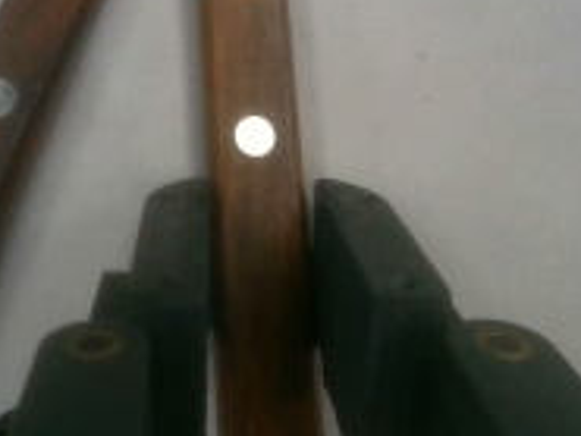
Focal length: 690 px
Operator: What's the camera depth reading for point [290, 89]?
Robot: about 90 millimeters
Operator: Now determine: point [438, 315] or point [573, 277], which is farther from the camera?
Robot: point [573, 277]
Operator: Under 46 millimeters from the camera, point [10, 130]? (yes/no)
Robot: no
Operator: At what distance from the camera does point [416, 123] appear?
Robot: about 115 millimeters
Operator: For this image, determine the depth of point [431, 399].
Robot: about 71 millimeters
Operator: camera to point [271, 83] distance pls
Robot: about 89 millimeters
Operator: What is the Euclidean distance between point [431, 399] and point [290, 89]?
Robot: about 42 millimeters
